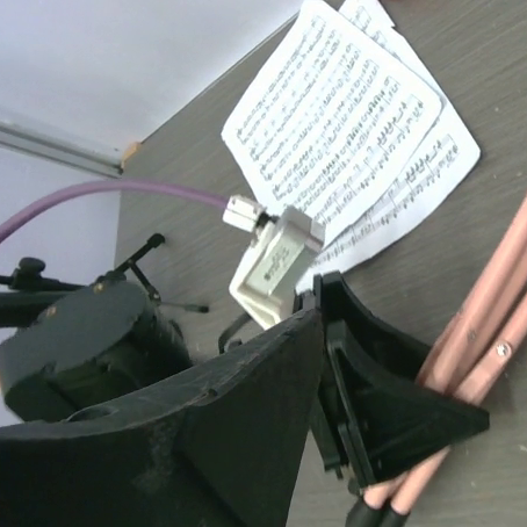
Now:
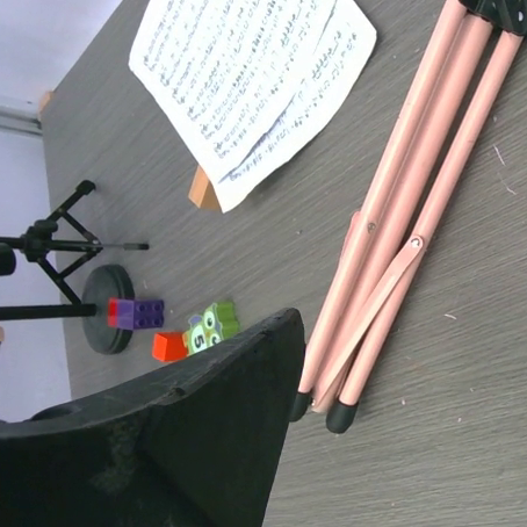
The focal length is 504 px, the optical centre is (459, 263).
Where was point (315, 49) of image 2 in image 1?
[412, 153]
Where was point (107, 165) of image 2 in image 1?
[181, 222]
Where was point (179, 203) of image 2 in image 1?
hidden
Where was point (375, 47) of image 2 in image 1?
[476, 163]
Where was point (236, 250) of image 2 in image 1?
hidden
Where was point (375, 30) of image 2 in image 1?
[478, 148]
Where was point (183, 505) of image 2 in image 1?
on the gripper
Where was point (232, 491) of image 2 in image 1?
on the gripper
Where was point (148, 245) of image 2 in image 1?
[207, 309]
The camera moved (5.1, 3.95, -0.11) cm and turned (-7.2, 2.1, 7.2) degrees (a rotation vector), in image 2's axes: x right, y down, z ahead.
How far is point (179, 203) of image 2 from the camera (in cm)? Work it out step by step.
Match in image 1: hidden, so can't triangulate
Estimated depth ≈ 54.9 cm
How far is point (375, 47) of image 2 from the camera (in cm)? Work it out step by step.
Match in image 1: (476, 163)
Lens distortion: small
With the camera's turn undone = (476, 163) rotated by (7.2, -2.1, -7.2) degrees = (441, 95)
Shift in x = 441 - 375 = 66 px
Pixels from centre = 441 - 459 = -18 px
Depth = (focal length × move right - pixels from centre × move ahead) / shift = (504 × 5.1 - (-18) × (-0.11)) / 66 = (2570.4 - 1.98) / 66 = 2568.42 / 66 = 38.9 cm
